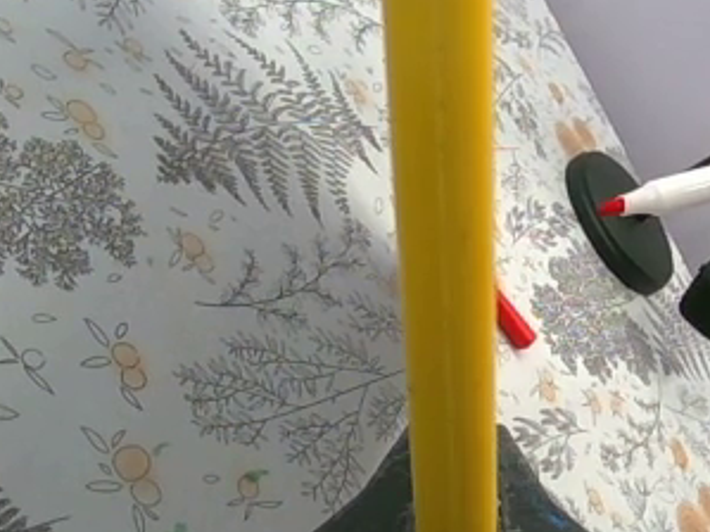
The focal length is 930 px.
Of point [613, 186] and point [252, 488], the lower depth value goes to point [252, 488].
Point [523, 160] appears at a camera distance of 61.1 centimeters.
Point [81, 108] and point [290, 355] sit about 11.5 centimeters from each other.
